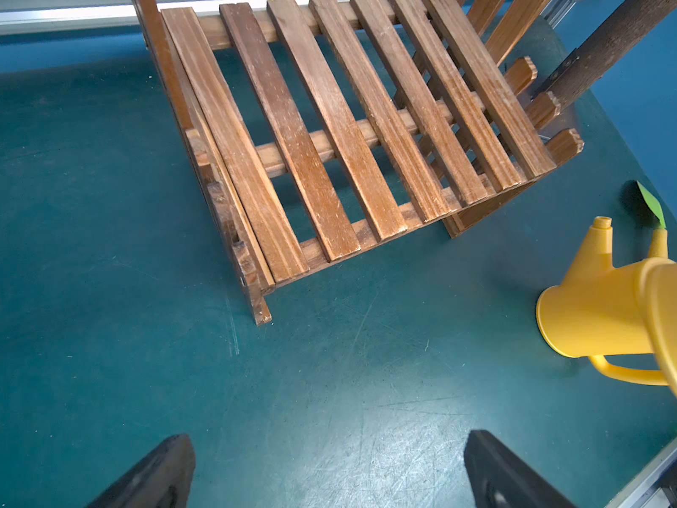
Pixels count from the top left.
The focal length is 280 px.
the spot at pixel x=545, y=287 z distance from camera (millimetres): 420
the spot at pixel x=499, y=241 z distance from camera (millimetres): 421
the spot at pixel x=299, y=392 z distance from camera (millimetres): 289
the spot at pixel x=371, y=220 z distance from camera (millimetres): 199
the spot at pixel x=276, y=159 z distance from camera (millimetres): 194
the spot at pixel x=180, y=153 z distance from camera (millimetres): 332
